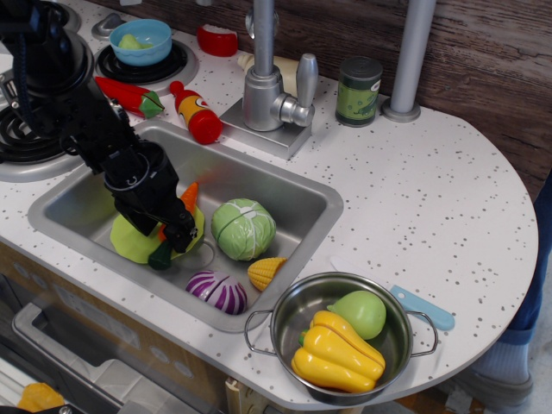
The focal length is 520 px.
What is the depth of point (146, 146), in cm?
46.9
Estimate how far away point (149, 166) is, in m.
0.454
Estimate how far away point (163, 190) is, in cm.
48.7
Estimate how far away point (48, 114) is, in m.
0.346
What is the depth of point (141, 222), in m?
0.544
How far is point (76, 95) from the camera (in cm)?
34.3
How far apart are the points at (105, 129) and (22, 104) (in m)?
0.072
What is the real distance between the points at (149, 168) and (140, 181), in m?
0.015
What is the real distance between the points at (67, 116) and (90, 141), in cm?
3.8
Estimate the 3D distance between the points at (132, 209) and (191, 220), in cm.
6.8
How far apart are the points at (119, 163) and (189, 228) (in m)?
0.093
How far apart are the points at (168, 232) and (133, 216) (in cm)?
6.2
